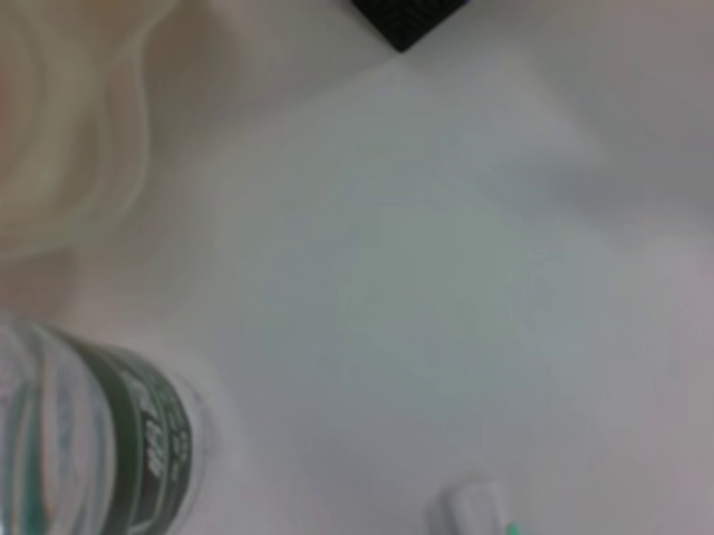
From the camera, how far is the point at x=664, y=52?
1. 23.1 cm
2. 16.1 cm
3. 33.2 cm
1
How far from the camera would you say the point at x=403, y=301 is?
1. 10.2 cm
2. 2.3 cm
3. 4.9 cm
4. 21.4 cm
4
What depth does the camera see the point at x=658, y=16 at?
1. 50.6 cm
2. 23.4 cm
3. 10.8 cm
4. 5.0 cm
2
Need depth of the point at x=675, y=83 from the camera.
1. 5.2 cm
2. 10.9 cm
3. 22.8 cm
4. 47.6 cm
3
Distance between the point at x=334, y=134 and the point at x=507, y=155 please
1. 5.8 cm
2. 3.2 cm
1
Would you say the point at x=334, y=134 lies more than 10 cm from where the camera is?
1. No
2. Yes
2
